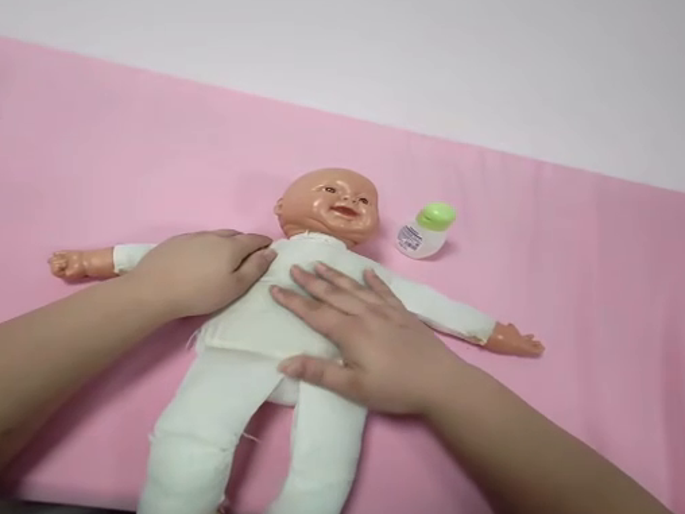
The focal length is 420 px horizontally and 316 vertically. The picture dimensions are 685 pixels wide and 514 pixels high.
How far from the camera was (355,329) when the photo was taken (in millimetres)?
335

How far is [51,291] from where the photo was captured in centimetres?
38.8

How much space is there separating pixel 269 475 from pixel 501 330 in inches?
11.50

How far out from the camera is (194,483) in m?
0.264

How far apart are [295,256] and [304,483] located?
234 mm

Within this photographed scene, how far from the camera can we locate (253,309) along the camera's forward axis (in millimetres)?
369

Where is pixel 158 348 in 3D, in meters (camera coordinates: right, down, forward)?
(-0.166, 0.108, 0.382)

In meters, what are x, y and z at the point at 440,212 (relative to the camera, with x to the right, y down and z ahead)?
(0.115, -0.071, 0.493)

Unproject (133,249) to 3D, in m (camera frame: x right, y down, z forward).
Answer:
(-0.204, -0.010, 0.402)

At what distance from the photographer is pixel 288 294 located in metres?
0.366

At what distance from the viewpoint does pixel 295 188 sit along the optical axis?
1.525 feet

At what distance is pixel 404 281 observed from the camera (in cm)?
47.9

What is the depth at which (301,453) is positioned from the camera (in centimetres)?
30.3

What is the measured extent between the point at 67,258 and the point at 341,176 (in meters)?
0.293

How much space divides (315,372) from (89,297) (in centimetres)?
18.6

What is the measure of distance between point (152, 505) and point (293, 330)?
6.53 inches

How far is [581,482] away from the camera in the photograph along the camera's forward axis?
0.307m

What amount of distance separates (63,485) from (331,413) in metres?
0.192

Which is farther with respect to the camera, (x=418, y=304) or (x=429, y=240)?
(x=429, y=240)
